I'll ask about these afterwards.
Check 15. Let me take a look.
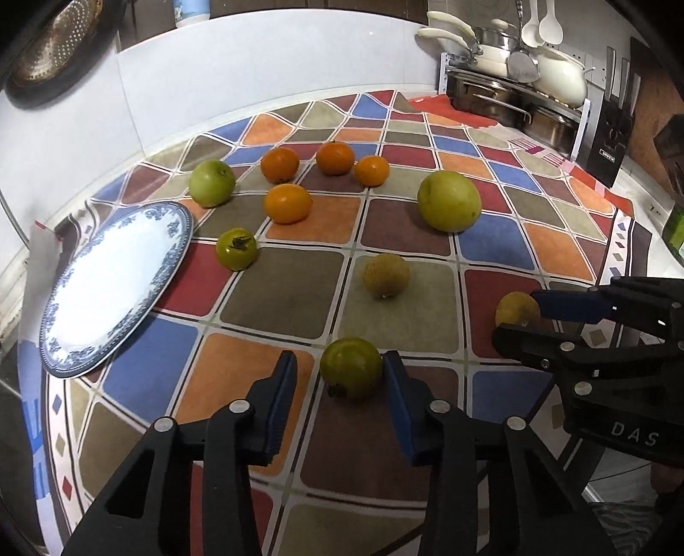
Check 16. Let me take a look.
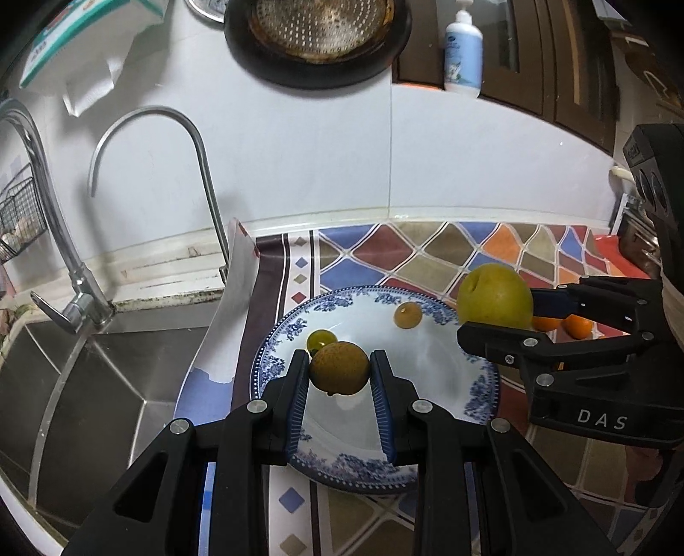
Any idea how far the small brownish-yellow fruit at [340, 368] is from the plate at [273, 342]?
about 15.0 cm

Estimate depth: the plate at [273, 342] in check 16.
about 24.3 cm

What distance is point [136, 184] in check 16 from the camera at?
about 28.6 cm

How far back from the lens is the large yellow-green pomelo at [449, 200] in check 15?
about 16.5 cm

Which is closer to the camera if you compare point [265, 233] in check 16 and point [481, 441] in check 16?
point [481, 441] in check 16

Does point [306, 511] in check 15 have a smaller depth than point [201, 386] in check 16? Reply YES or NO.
YES

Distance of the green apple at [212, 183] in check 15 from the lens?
about 21.4 cm

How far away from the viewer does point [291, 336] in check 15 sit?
about 14.4 cm

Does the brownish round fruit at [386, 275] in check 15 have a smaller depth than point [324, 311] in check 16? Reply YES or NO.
YES

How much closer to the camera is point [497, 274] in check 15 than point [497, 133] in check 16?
14.4 cm

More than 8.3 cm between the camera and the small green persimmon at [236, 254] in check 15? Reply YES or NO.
YES

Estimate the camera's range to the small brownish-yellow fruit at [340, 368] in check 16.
about 10.8 cm

